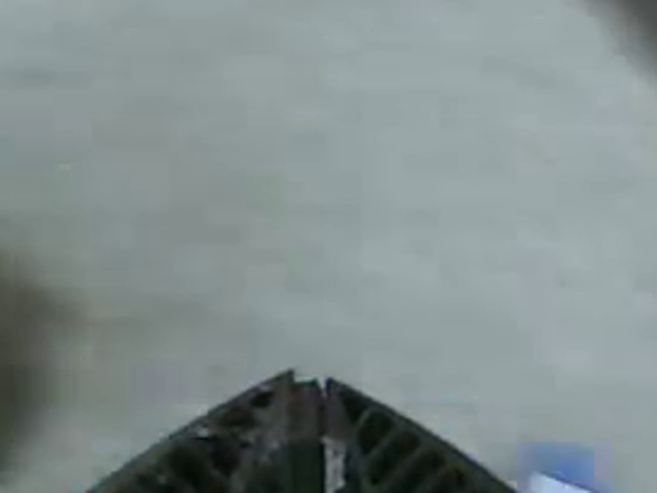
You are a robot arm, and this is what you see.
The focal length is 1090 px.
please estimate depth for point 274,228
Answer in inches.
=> around 13.3 inches
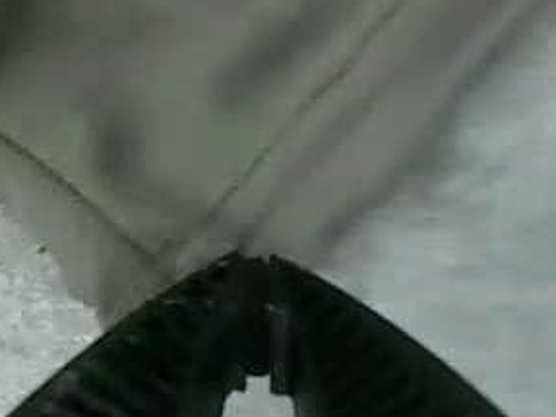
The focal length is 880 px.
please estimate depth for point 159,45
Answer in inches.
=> around 6.4 inches
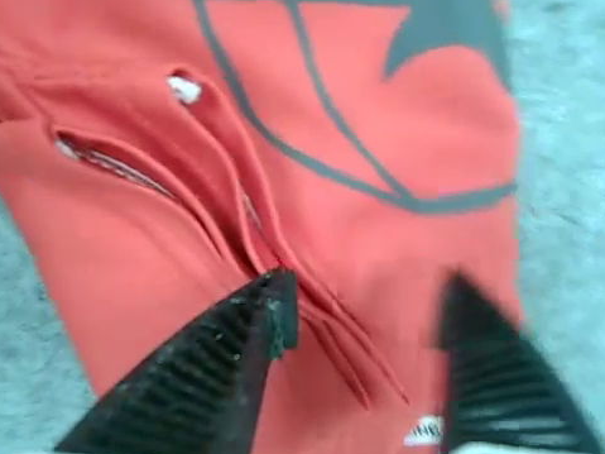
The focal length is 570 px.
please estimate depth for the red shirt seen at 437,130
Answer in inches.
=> around 5.7 inches
